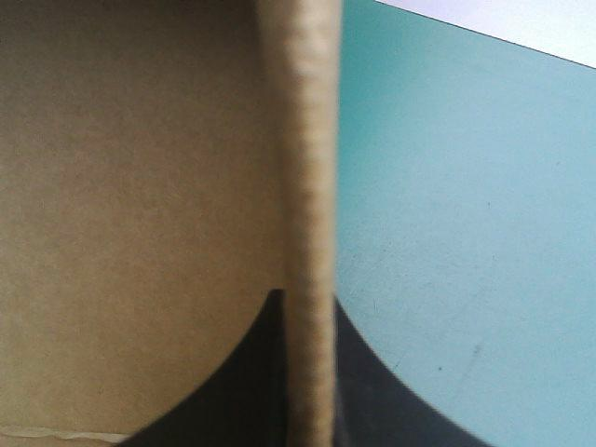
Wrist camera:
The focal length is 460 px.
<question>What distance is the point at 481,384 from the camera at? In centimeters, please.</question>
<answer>Maybe 40 centimetres.</answer>
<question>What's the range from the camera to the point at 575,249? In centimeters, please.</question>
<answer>I'd estimate 44 centimetres.</answer>
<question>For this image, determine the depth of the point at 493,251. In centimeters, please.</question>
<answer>About 45 centimetres.</answer>
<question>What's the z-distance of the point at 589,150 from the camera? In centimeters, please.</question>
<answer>About 49 centimetres.</answer>
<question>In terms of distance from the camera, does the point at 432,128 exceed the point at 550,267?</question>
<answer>yes</answer>
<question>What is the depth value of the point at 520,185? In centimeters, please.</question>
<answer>I'd estimate 48 centimetres.</answer>
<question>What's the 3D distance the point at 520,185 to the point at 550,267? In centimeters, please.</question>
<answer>Best guess: 9 centimetres.</answer>
